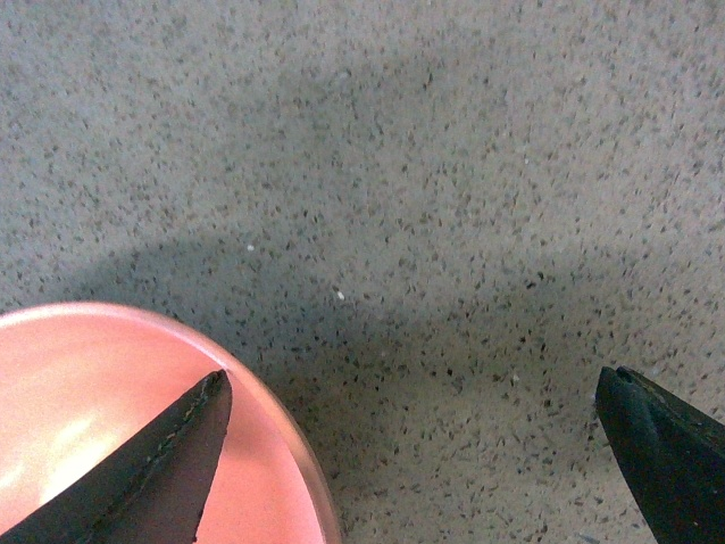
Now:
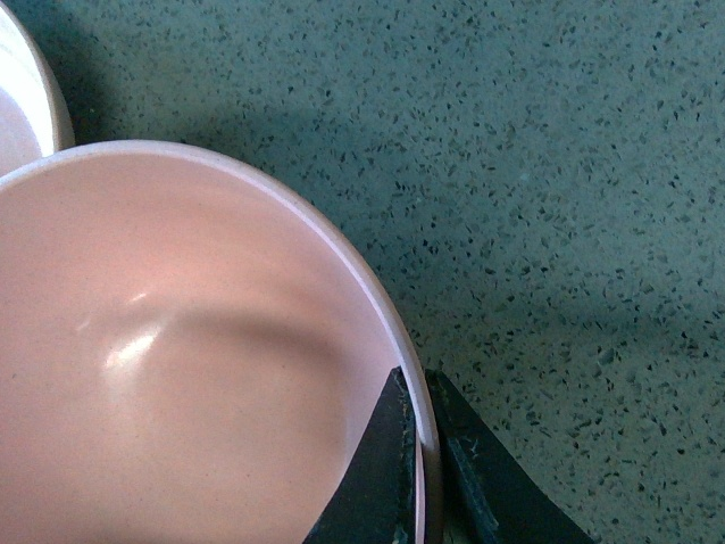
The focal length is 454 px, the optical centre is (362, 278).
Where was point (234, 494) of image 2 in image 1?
out of view
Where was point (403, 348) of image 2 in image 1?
moved
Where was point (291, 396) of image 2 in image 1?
out of view
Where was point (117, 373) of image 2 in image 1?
out of view
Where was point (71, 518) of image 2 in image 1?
out of view
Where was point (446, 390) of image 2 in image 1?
on the gripper
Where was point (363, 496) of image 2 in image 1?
on the gripper
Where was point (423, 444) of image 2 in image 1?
on the gripper
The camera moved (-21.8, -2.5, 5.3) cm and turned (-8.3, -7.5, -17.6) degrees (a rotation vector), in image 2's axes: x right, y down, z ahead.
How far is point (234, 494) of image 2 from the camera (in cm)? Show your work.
Match in image 1: out of view, so can't triangulate
Depth: about 12.9 cm
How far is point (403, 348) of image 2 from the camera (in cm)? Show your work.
Match in image 1: it moved, so can't triangulate
Depth: about 8.2 cm
